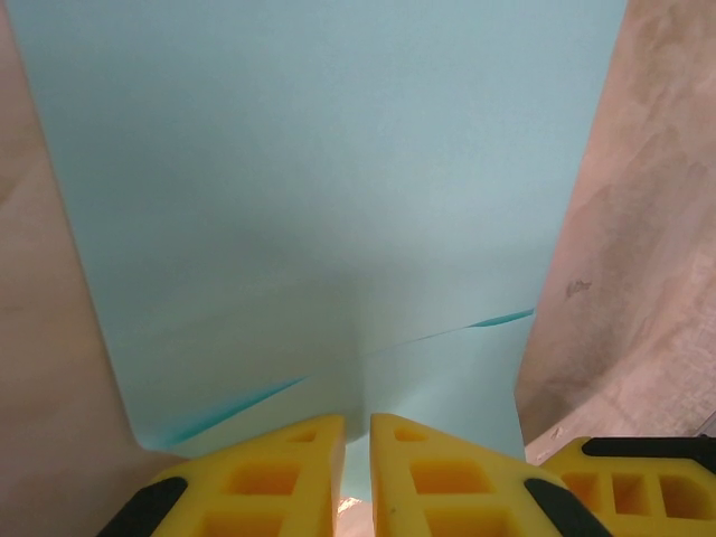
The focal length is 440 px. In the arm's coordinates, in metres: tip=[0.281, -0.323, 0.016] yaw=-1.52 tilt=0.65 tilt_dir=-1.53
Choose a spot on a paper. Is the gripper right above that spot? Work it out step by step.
Paper: pixel (311, 185)
Where the gripper would land: (353, 431)
Offset right in the image ~ -0.007 m
Offset up in the image ~ 0.055 m
Image right, in the arm's axes = (cos(yaw), sin(yaw)) = (cos(-1.52), sin(-1.52)) = (0.051, -0.999)
Image up, in the arm's axes = (-sin(yaw), cos(yaw)) = (0.999, 0.051)
Move = offset right * image right + offset up * image up = -0.007 * (0.051, -0.999) + 0.055 * (0.999, 0.051) = (0.055, 0.010) m
Target = tip + move = (0.281, -0.323) + (0.055, 0.010) = (0.336, -0.313) m
Distance to move = sqrt(0.055**2 + 0.010**2) = 0.056 m
Lined up (within 0.02 m)? 0.056 >= 0.02, so no
